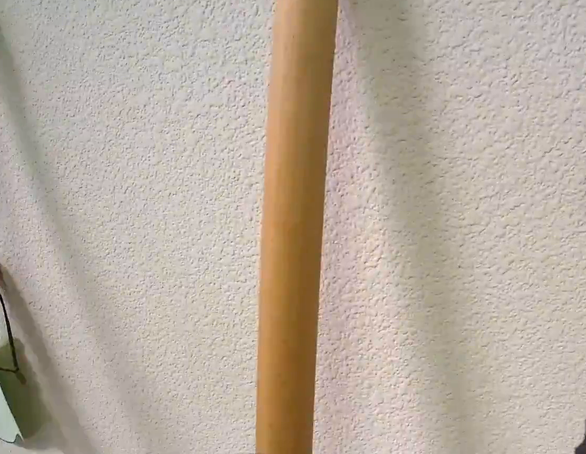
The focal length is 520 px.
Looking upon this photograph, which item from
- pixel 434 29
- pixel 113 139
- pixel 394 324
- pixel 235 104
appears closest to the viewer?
pixel 434 29

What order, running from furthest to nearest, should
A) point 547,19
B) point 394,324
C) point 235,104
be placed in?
point 235,104, point 394,324, point 547,19

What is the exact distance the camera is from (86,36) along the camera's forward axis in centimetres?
39.6

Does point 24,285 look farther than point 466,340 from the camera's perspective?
Yes

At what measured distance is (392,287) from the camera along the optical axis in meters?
0.318

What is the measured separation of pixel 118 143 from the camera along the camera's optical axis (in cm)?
40.2

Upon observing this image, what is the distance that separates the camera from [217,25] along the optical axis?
0.340 metres

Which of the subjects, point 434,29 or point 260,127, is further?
point 260,127

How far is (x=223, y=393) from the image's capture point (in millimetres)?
412

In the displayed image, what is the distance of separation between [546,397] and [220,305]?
0.239 metres

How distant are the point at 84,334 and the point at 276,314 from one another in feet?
0.932

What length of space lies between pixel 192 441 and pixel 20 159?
278 mm

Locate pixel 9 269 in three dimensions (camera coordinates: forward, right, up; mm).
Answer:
(511, -268, -35)

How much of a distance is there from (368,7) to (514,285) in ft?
0.569

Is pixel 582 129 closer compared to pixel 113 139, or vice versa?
pixel 582 129

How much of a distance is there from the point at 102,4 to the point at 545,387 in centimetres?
39.0

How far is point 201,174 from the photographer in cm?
37.1

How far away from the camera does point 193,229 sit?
0.385 m

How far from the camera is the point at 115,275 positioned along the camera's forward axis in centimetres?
43.7

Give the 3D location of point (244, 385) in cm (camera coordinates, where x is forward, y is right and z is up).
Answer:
(39.9, -4.2, -12.0)

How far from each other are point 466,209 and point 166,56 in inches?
8.56

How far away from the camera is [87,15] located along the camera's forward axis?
39.1cm

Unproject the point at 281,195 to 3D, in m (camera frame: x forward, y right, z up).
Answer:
(0.262, -0.006, 0.016)
